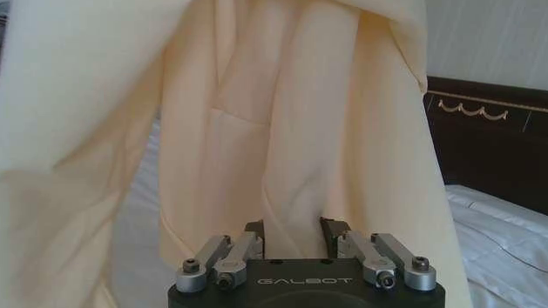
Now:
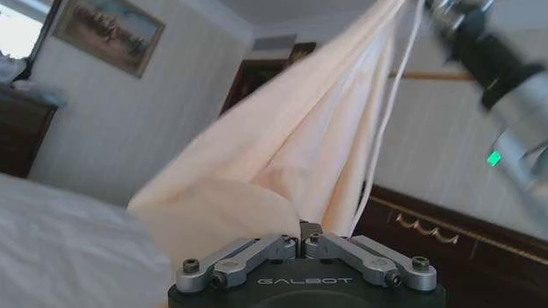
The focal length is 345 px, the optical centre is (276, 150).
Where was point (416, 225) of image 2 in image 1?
[459, 108]
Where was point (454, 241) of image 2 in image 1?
[503, 117]
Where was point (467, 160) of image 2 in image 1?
[517, 29]
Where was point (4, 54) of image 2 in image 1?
out of view
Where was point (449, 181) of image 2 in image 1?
[496, 56]
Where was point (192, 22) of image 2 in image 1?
out of view
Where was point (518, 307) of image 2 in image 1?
out of view
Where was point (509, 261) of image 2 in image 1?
out of view
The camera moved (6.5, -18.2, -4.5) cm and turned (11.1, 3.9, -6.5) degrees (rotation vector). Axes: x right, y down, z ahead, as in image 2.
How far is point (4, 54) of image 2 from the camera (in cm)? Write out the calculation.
Same point in image 1: out of view, so can't triangulate
Depth by eye ≈ 253.6 cm
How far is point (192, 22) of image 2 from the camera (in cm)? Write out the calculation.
Same point in image 1: out of view, so can't triangulate
Depth by eye ≈ 364.2 cm
